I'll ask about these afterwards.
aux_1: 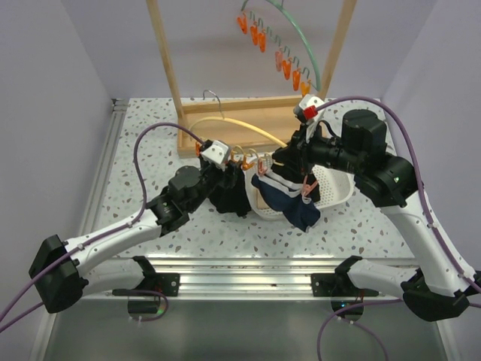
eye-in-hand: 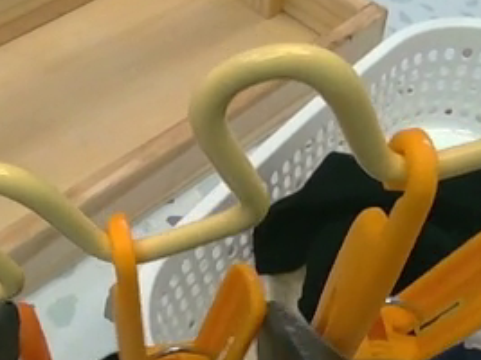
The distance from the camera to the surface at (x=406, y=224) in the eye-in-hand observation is 11.8 cm.
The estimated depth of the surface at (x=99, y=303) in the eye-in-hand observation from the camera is 43.4 cm.
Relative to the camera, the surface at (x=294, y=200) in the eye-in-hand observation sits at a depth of 38.9 cm.
